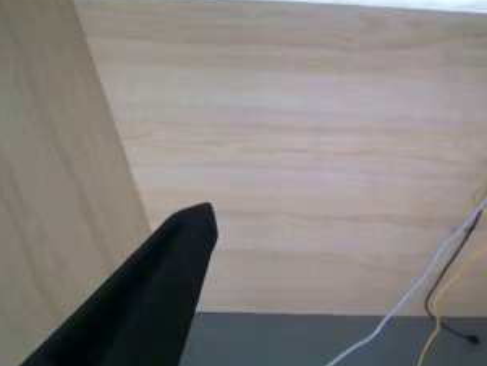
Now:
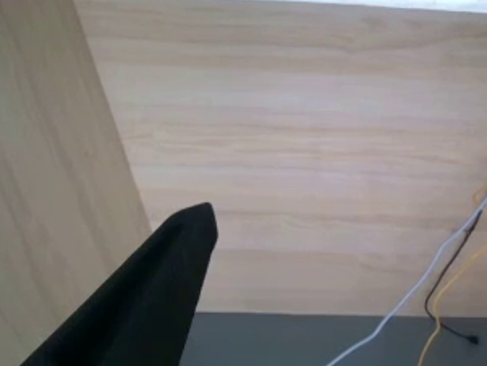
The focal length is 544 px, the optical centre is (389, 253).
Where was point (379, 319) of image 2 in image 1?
[379, 319]
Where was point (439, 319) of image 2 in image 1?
[439, 319]
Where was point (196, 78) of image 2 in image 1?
[196, 78]
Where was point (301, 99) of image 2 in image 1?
[301, 99]
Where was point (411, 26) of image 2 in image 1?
[411, 26]
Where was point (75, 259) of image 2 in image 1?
[75, 259]
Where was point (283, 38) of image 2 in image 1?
[283, 37]
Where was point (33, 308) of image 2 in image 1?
[32, 308]
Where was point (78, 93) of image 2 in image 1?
[78, 93]
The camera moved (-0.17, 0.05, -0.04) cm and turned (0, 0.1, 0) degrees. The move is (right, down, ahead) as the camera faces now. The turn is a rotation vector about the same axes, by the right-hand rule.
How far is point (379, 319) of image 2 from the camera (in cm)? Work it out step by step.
Match in image 1: (379, 319)
Lens distortion: small
Without the rotation = (379, 319) rotated by (0, -0.1, 0) degrees = (378, 319)
Disparity in x = 378 - 379 = -1 px, too small to triangulate
Depth ~ 134.5 cm
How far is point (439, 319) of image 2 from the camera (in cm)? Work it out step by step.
Match in image 1: (439, 319)
Lens distortion: small
Without the rotation = (439, 319) rotated by (0, -0.1, 0) degrees = (438, 319)
Disparity in x = 438 - 439 = -1 px, too small to triangulate
Depth ~ 135.5 cm
